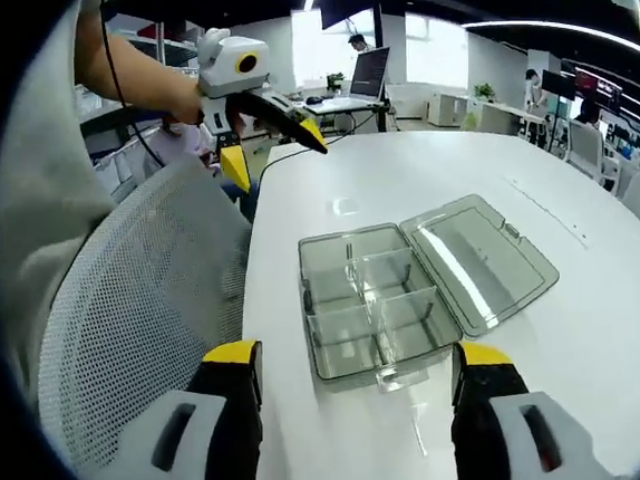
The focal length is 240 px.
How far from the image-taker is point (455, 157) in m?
0.560

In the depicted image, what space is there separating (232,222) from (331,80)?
109.77 inches

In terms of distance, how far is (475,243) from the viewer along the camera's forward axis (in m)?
0.219

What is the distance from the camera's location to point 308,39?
281.5 centimetres

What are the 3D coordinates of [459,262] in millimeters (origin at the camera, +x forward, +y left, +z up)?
(213, -144, -24)

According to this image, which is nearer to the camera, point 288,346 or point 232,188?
point 288,346

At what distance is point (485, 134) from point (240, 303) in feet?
3.877

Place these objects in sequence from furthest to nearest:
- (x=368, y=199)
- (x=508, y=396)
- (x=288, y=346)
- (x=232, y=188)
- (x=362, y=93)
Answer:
(x=232, y=188)
(x=362, y=93)
(x=368, y=199)
(x=288, y=346)
(x=508, y=396)

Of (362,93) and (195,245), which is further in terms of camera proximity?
(362,93)

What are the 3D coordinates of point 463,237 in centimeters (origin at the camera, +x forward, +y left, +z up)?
(23.3, -16.2, 0.3)

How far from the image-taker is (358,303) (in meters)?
0.245

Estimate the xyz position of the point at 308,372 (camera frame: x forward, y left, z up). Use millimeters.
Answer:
(193, 14, -121)

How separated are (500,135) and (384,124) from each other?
607 mm

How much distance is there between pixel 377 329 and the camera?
0.695 feet

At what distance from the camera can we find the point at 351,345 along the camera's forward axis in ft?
0.681

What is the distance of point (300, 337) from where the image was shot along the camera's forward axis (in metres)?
0.224

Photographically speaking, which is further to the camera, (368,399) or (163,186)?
(163,186)

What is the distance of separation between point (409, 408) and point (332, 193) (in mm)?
382

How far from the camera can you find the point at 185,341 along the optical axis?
0.647 ft

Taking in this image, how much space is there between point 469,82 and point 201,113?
531.2 cm

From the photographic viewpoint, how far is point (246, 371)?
0.082 m

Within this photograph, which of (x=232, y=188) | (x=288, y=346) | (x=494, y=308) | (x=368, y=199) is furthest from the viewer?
(x=232, y=188)

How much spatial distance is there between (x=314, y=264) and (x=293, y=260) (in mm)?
42
